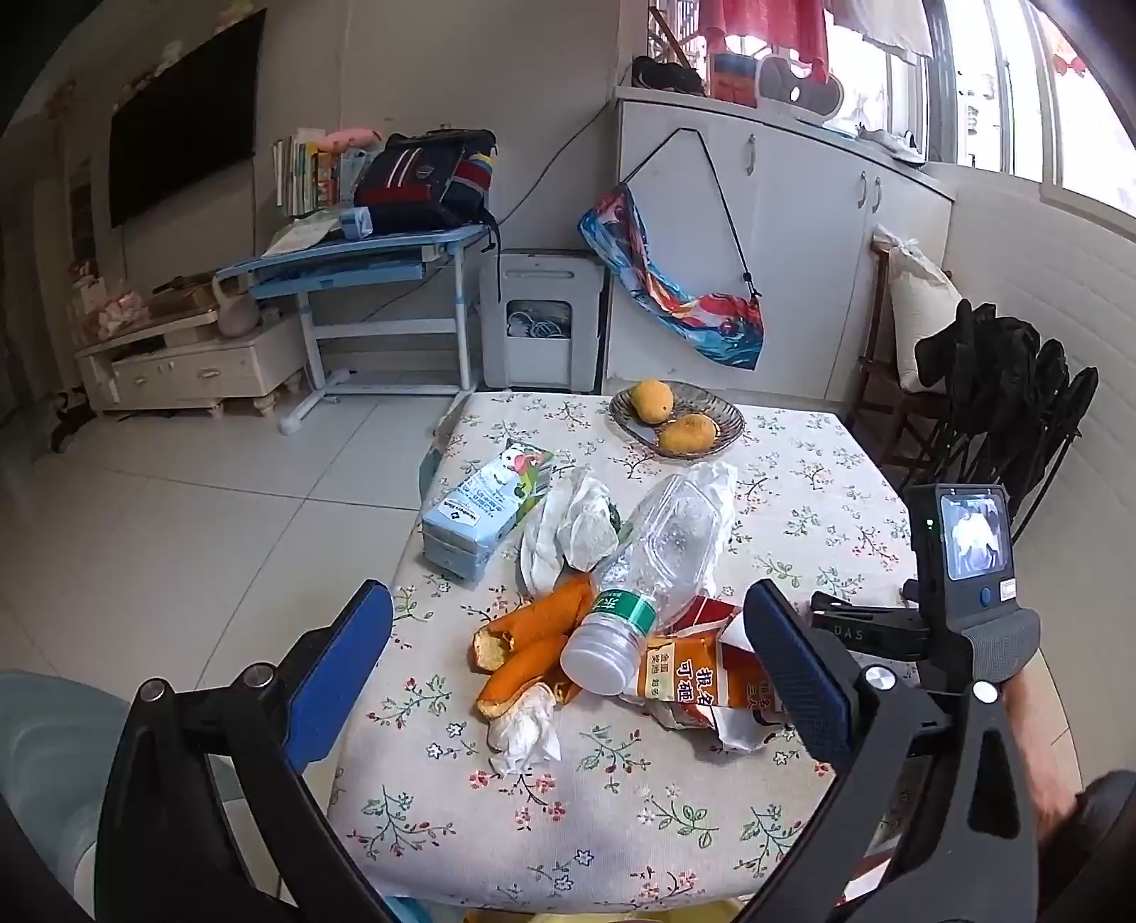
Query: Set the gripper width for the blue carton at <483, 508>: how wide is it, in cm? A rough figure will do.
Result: It's about 5 cm across.
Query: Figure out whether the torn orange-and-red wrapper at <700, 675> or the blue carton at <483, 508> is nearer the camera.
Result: The torn orange-and-red wrapper is the nearer one.
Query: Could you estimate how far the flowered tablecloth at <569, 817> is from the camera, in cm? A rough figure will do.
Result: 17 cm from the camera.
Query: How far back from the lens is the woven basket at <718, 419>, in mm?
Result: It's roughly 473 mm from the lens.
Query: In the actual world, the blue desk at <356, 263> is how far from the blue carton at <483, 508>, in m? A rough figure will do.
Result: About 0.98 m, straight-line.
